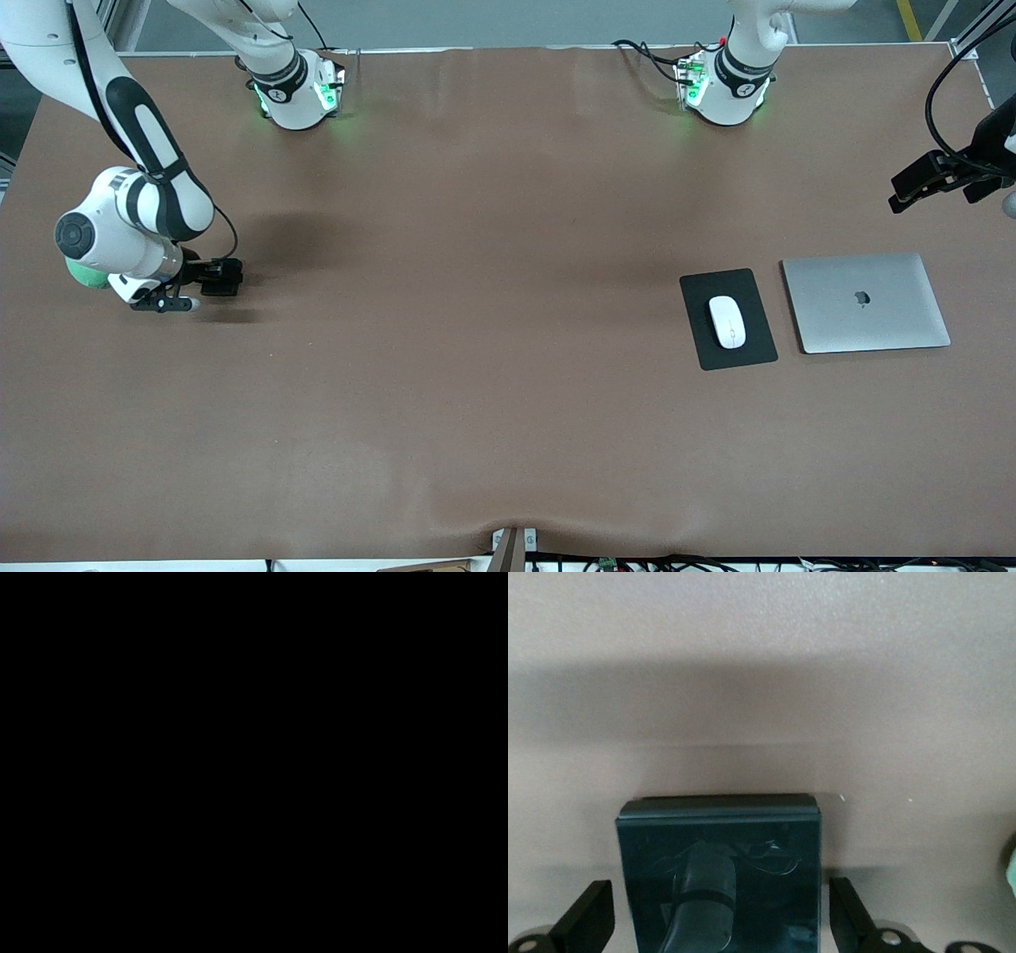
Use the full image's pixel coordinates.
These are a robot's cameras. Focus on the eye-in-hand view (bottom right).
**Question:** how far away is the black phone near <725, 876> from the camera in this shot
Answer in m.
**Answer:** approx. 0.131 m

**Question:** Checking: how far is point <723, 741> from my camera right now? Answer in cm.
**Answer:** approx. 13.2 cm

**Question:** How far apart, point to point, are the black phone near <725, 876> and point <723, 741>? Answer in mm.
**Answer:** approx. 47 mm

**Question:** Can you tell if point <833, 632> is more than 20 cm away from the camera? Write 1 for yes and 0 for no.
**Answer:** 0

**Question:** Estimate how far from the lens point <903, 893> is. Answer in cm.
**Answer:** approx. 15.1 cm

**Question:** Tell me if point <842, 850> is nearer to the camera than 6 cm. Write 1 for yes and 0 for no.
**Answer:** 0

